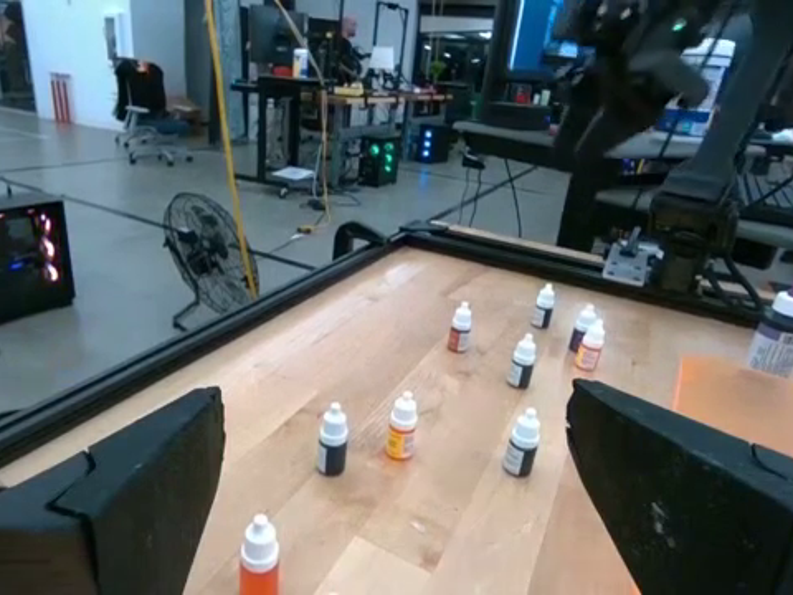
Which of the tiny white-topped bottle at (524, 357) and the small food coloring bottle at (402, 415) is the closer one to the gripper's fingertips?
Answer:
the small food coloring bottle
Quick question: does the orange bottle at (260, 552) need to move left to line up with the motionless gripper? (Y/N)
Answer:
N
In the image, does the orange bottle at (260, 552) appear up or down from the tiny white-capped bottle at (524, 443)?
Answer:
down
